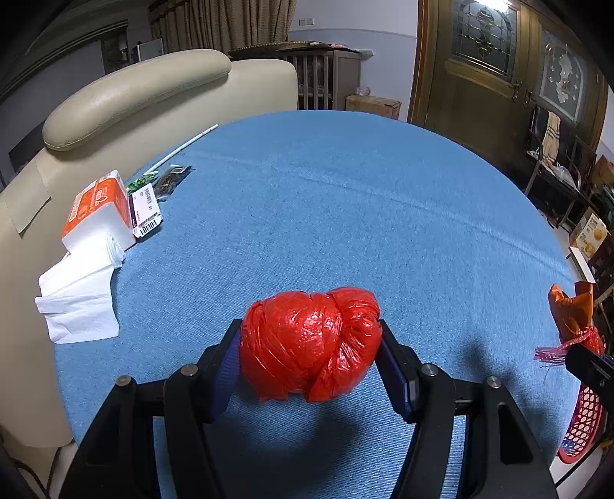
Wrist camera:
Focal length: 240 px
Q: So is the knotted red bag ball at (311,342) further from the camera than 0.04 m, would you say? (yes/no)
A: Yes.
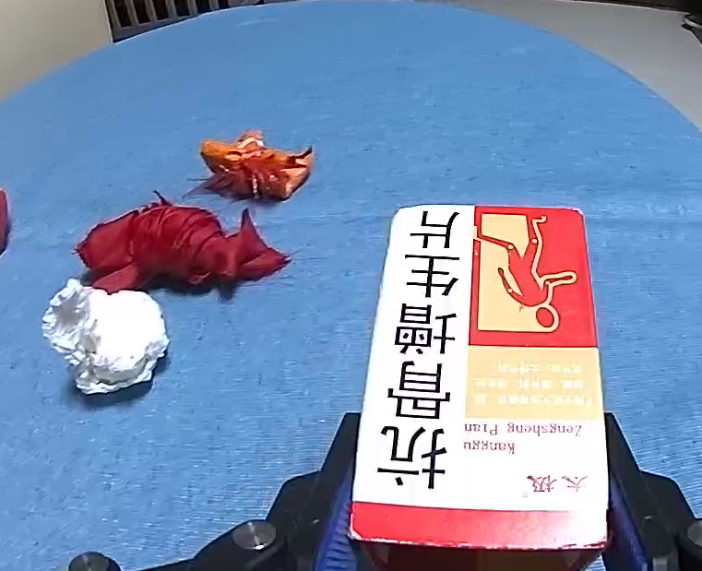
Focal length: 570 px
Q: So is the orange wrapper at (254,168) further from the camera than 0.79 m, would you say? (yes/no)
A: No.
